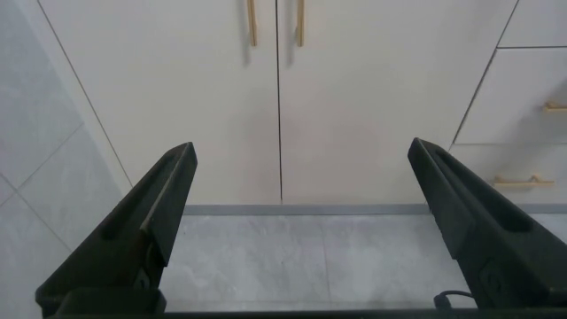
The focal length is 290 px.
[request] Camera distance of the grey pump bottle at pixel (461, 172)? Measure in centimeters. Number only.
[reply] not in the image
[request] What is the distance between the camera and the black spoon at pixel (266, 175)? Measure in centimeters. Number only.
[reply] no black spoon in view
[request] Point to any cabinet doors, then give the depth in centimeters.
[reply] (177, 97), 60.8 centimeters
[request] Depth of the spot at (62, 114) from the viewer? Measure in centimeters. Number only.
[reply] 59.1
[request] How far does the spot at (232, 175) lie from the point of view of this shot? Measure in centimeters. Number only.
[reply] 76.2
